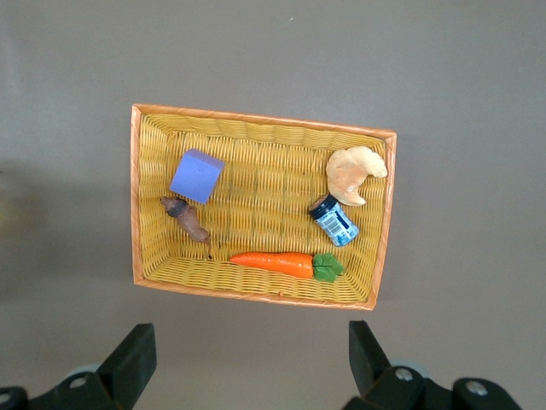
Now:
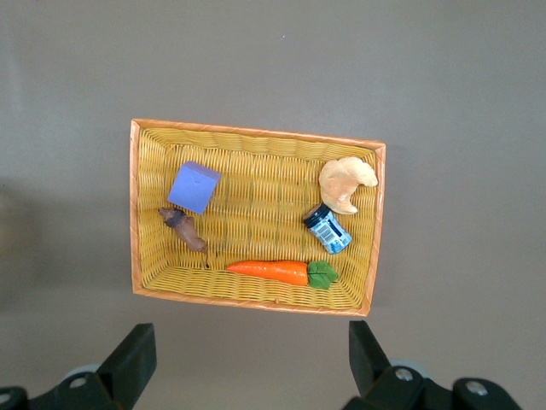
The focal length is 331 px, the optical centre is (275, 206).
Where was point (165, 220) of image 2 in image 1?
[167, 210]
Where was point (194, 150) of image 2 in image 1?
[198, 138]
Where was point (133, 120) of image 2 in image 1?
[134, 106]
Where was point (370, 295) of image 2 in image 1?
[377, 288]
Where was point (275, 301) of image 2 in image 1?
[280, 293]
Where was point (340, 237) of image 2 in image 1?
[347, 229]
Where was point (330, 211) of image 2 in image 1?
[337, 202]
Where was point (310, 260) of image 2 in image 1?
[315, 253]
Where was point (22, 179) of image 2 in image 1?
[20, 166]
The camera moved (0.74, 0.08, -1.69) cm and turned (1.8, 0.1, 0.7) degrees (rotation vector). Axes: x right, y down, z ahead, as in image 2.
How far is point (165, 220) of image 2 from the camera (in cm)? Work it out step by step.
In image 1: (167, 210)
Lens distortion: small
Without the rotation = (167, 210) rotated by (-1.8, -0.1, -0.7) degrees = (166, 222)
Shift in y = 222 - 220 = 2 px, too small to triangulate
Estimated depth: about 51.3 cm
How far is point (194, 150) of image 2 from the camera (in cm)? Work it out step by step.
In image 1: (198, 138)
Lens distortion: small
Without the rotation = (198, 138) rotated by (-1.8, -0.1, -0.7) degrees = (197, 150)
Shift in x = 197 - 194 = 3 px, too small to triangulate
Estimated depth: about 55.9 cm
